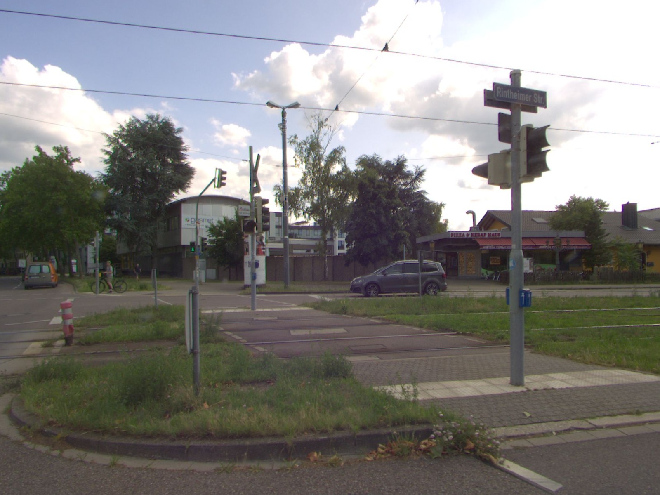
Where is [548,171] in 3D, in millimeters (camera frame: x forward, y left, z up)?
(4349, -2397, 801)

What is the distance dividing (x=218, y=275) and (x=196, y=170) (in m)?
13.5

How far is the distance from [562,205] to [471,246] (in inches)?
393

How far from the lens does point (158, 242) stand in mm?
45862

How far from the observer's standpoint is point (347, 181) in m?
32.5

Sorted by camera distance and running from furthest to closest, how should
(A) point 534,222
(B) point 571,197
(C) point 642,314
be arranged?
1. (A) point 534,222
2. (B) point 571,197
3. (C) point 642,314

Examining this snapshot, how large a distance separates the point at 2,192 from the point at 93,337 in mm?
63823

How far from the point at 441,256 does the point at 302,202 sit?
13.6 m

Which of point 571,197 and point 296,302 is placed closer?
point 296,302

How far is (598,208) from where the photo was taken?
3498cm

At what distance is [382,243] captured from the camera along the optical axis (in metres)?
29.6

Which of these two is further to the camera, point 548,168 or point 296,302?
point 296,302

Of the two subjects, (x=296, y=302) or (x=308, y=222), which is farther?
(x=308, y=222)

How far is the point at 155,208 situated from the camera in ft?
159

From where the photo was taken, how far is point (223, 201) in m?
50.6

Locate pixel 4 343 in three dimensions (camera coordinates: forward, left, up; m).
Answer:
(8.36, 6.46, -1.84)

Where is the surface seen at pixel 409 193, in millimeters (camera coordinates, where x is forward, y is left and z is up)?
(58840, -11661, 7561)

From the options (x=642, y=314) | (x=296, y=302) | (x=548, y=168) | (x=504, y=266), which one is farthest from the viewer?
(x=504, y=266)

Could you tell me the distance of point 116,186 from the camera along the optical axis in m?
45.2

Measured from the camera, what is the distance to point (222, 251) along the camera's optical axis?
128ft

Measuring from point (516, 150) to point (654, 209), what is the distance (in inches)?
2500

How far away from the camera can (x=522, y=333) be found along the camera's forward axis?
326 inches

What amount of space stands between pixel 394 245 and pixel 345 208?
5.29 m
